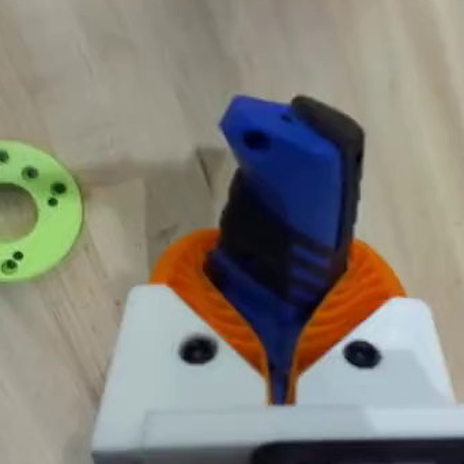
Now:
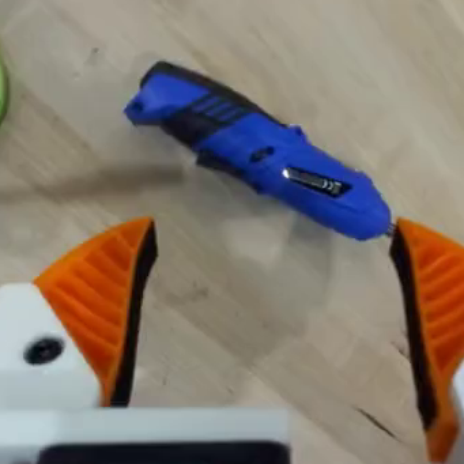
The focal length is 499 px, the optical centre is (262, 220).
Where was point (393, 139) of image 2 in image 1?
hidden
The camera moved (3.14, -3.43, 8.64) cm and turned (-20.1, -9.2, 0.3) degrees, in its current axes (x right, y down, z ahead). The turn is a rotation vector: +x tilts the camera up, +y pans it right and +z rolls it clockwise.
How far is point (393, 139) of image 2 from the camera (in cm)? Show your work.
In image 1: hidden, so can't triangulate
Depth by eye ≈ 29.6 cm
